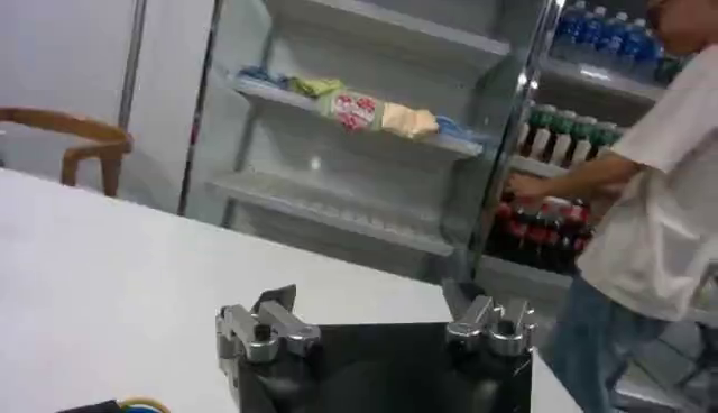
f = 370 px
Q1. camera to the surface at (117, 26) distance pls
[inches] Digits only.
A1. 70.2

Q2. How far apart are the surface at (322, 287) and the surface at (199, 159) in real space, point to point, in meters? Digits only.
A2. 0.884

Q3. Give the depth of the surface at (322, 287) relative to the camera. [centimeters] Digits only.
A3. 54.8

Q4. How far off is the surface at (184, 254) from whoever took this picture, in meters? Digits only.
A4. 0.535

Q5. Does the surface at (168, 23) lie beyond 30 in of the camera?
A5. Yes.

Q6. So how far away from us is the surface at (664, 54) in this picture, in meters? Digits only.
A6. 1.226

